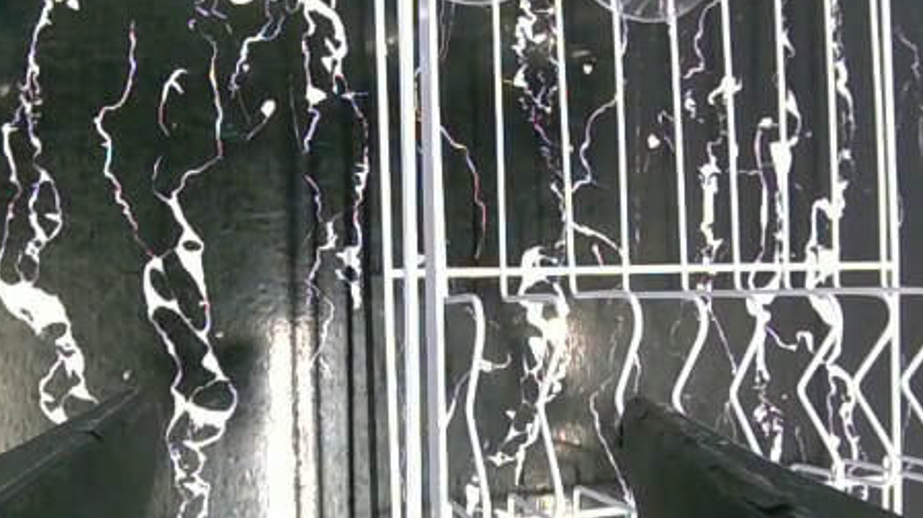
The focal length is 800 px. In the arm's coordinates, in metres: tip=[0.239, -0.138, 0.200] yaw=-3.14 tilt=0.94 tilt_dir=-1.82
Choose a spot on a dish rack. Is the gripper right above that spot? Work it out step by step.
Dish rack: at (763, 262)
Spot straight below the gripper: (246, 369)
Error right in the picture ~ 0.264 m
Error up in the picture ~ 0.056 m
Picture right, in the arm's axes = (cos(yaw), sin(yaw)) = (cos(-3.14), sin(-3.14)) = (-1.000, -0.002)
Picture up, in the arm's axes = (-sin(yaw), cos(yaw)) = (0.002, -1.000)
Move = error right * picture right + error up * picture up = 0.264 * (-1.000, -0.002) + 0.056 * (0.002, -1.000) = (-0.264, -0.057) m
New position = tip + move = (0.239, -0.138) + (-0.264, -0.057) = (-0.025, -0.195) m
Length of the move = sqrt((-0.264)**2 + (-0.057)**2) = 0.270 m
Lined up (within 0.02 m)? 0.270 >= 0.02, so no
